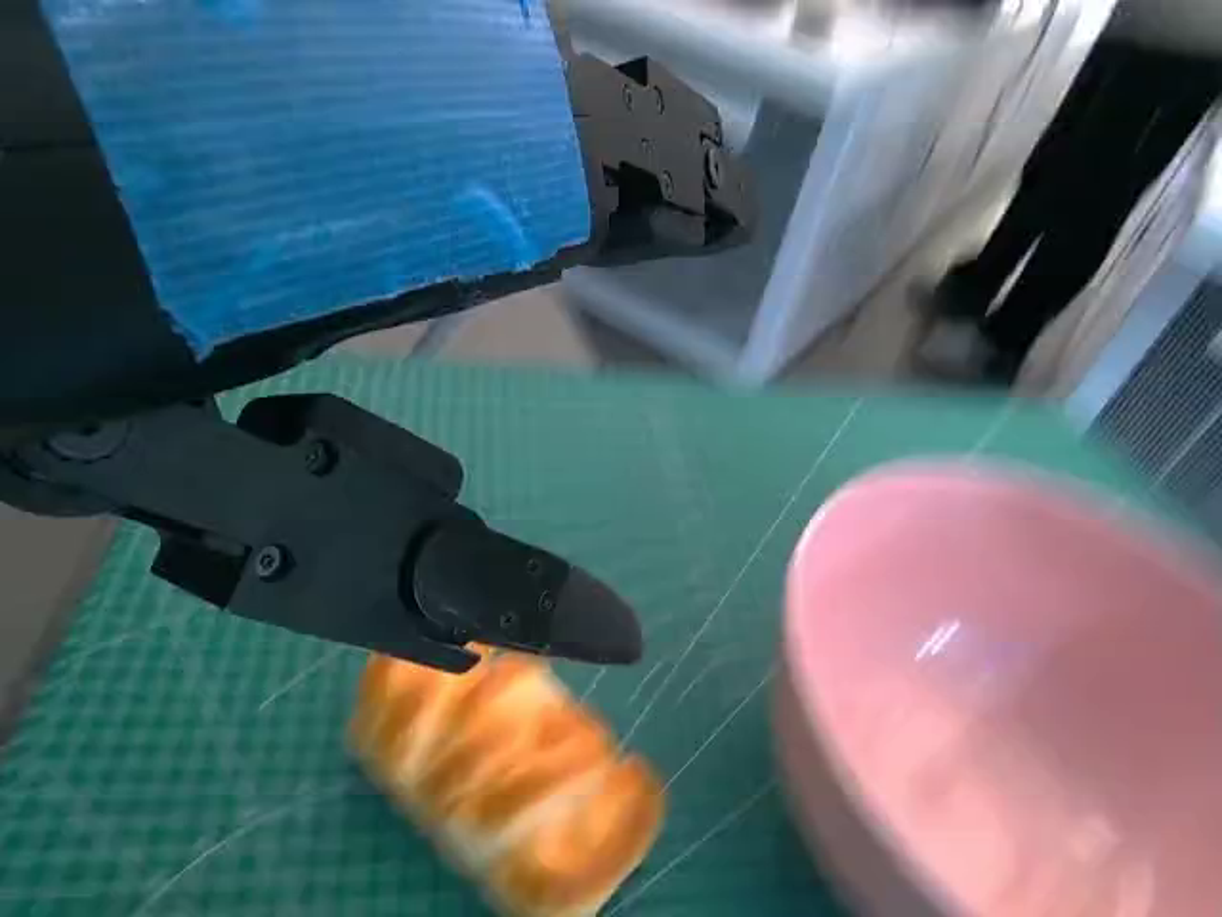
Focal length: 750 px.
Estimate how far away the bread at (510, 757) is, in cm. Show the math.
True size: about 6.5 cm
Edges: (429, 839), (573, 696)
Apparent size = sqrt((573 - 429)^2 + (839 - 696)^2) = 203 px
Distance = focal length * true size / apparent size = 750 * 6.5 / 203 = 24.0 cm
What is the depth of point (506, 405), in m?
0.43
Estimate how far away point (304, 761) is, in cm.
26.0
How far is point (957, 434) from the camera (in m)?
0.50
